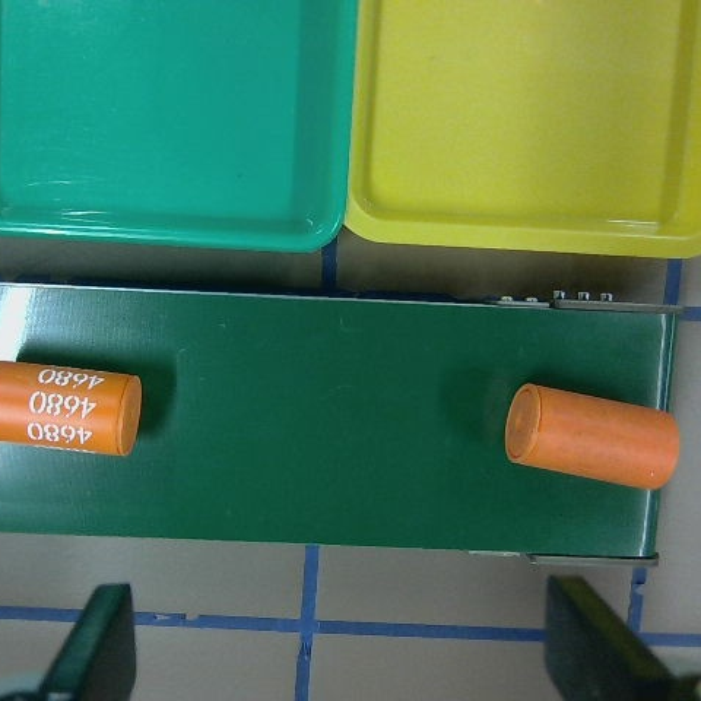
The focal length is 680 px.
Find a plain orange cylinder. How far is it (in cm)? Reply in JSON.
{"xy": [562, 431], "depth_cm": 38.2}
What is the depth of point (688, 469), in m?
0.48
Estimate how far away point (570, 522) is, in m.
0.42
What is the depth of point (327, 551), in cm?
48.5
